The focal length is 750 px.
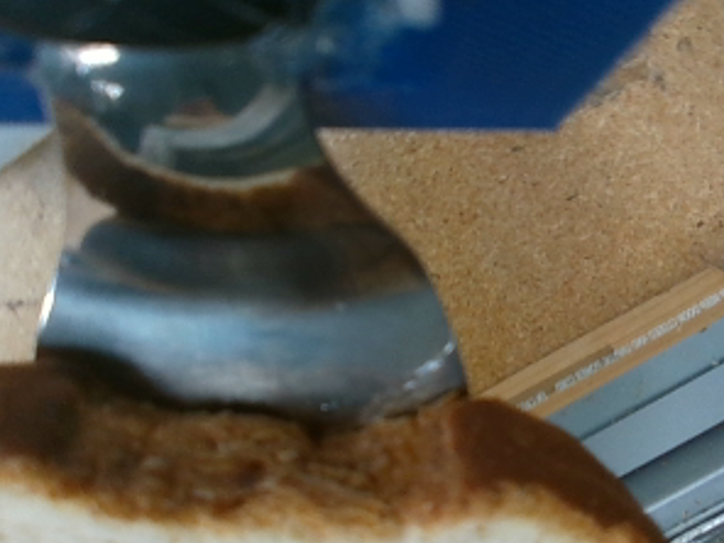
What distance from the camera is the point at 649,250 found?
0.251 metres

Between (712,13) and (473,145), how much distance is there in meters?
0.082

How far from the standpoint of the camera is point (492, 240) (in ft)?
0.825

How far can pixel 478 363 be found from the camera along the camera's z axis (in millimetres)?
265

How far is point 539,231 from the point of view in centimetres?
25.0

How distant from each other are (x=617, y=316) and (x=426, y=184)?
0.082 m

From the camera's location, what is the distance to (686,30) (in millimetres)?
229

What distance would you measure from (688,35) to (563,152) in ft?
0.165

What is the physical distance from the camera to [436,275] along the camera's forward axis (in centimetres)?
25.6

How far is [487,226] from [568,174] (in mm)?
31

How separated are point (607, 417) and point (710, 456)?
2.6 centimetres

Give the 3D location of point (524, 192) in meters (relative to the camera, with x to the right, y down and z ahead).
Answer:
(0.054, -0.026, 0.246)

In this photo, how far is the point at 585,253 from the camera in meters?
0.252

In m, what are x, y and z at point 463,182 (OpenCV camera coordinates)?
(0.033, -0.029, 0.246)

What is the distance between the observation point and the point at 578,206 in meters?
0.247

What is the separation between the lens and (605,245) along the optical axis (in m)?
0.251

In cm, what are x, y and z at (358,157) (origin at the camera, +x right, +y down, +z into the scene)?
(-0.1, -3.7, 24.4)

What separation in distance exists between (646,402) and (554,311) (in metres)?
0.068
